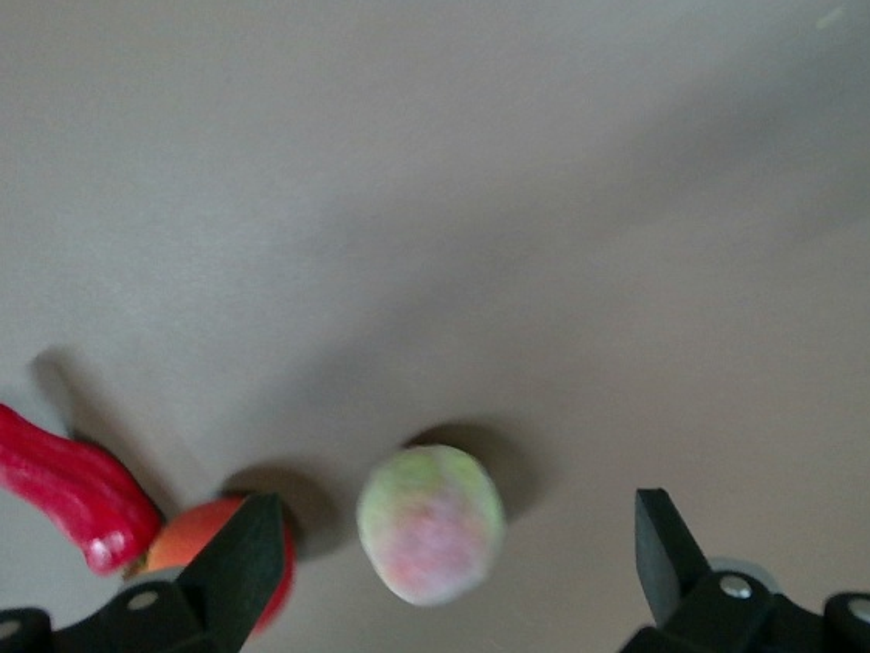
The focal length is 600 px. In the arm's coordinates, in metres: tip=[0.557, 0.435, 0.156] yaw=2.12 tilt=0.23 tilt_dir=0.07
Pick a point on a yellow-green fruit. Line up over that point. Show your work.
Yellow-green fruit: at (431, 520)
Spot straight below the gripper: (506, 307)
Gap right in the image ~ -0.032 m
Gap up in the image ~ -0.088 m
Image right, in the arm's axes = (cos(yaw), sin(yaw)) = (cos(2.12), sin(2.12)) = (-0.522, 0.853)
Image up, in the arm's axes = (-sin(yaw), cos(yaw)) = (-0.853, -0.522)
Move = gap right * image right + gap up * image up = -0.032 * (-0.522, 0.853) + (-0.088) * (-0.853, -0.522) = (0.092, 0.019) m
New position = tip + move = (0.557, 0.435) + (0.092, 0.019) = (0.649, 0.454) m
Distance to move = sqrt(0.092**2 + 0.019**2) = 0.094 m
Lined up before moving (within 0.02 m)? 0.094 >= 0.02, so no
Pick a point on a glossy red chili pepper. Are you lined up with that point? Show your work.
Glossy red chili pepper: at (70, 478)
Spot straight below the gripper: (506, 307)
Gap right in the image ~ -0.241 m
Gap up in the image ~ -0.095 m
Image right, in the arm's axes = (cos(yaw), sin(yaw)) = (cos(2.12), sin(2.12)) = (-0.522, 0.853)
Image up, in the arm's axes = (-sin(yaw), cos(yaw)) = (-0.853, -0.522)
Move = gap right * image right + gap up * image up = -0.241 * (-0.522, 0.853) + (-0.095) * (-0.853, -0.522) = (0.207, -0.156) m
New position = tip + move = (0.557, 0.435) + (0.207, -0.156) = (0.764, 0.279) m
Distance to move = sqrt(0.207**2 + (-0.156)**2) = 0.259 m
Lined up (within 0.02 m)? 0.259 >= 0.02, so no
